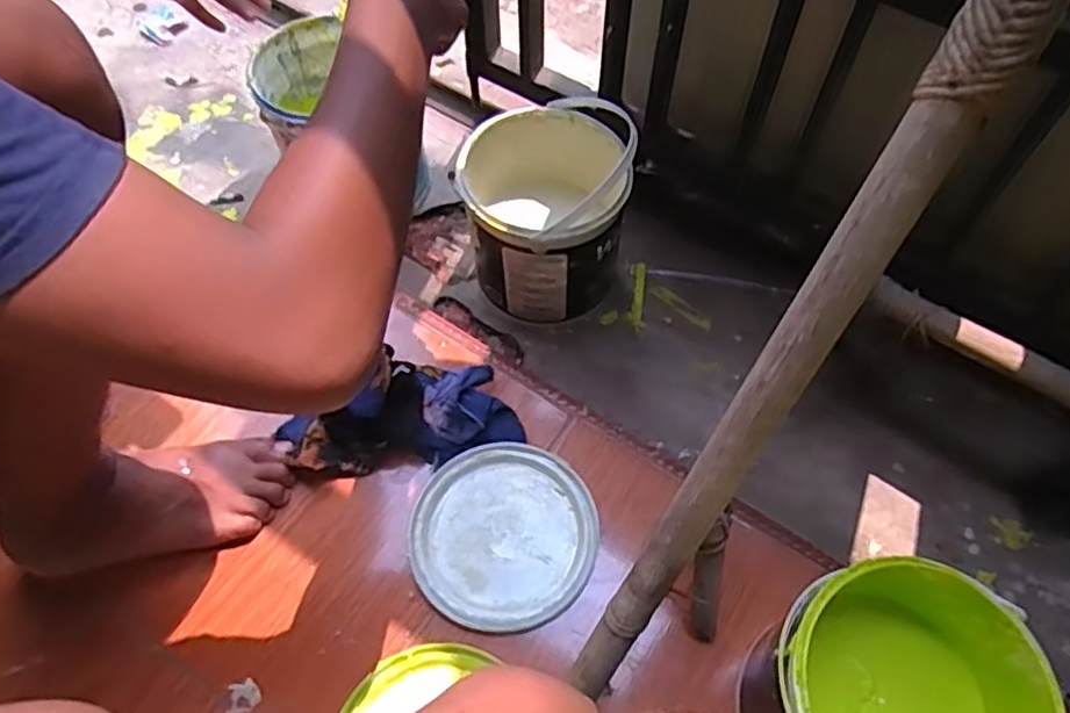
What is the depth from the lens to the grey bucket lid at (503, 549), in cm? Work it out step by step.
Opposite edges: (407, 536), (600, 536)
True span across the view ≈ 18.6 cm
Span in pixels = 600 - 407 = 193 px
Focal length ≈ 740 px
Distance from the camera = focal length × true span / span in pixels = 740 × 18.6 / 193 = 71.3 cm
